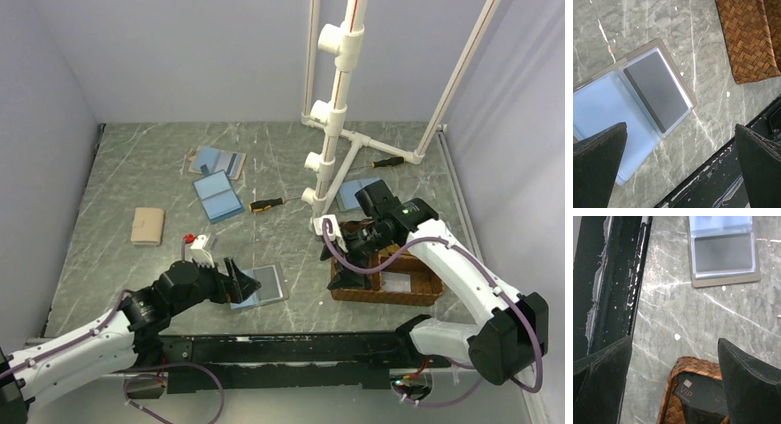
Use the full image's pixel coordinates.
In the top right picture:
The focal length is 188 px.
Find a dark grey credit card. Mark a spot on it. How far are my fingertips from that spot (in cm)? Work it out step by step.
Where the fingertips would meet: at (680, 127), depth: about 14.9 cm
Dark grey credit card: at (656, 91), depth: about 22.0 cm
Ahead = object depth - fingertip depth = 22.0 - 14.9 = 7.1 cm
Right of the fingertips: about -3.1 cm
Down from the fingertips: about -3.3 cm
Distance = sqrt(ahead^2 + right^2 + down^2) = sqrt(7.1^2 + (-3.1)^2 + (-3.3)^2) = 8.4 cm
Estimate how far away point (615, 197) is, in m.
0.19
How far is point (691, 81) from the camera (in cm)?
27.6
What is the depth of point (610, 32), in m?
0.20
